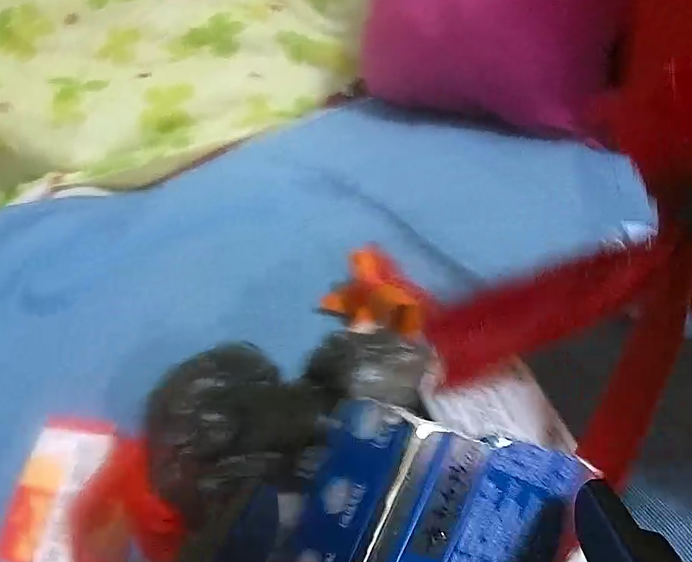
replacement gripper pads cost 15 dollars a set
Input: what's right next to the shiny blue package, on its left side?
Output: a dark crumpled thing is just to the left of it.
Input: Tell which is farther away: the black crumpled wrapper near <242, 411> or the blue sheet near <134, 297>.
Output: The blue sheet
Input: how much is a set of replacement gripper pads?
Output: 15 dollars
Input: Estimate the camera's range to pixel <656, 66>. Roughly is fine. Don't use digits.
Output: Eleven inches
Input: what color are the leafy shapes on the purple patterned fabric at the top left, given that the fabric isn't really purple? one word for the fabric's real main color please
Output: yellow
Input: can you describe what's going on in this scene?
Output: it's a blurry view of a light blue cloth with a jumble of items on it, including a shiny blue package, dark crumpled things and bits of orange and red. behind it there's a pale fabric with green leafy shapes and something bright pink. red straps run in from the right side.
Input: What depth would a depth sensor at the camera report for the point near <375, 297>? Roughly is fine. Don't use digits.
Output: Nine inches
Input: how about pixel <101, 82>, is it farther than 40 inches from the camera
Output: No
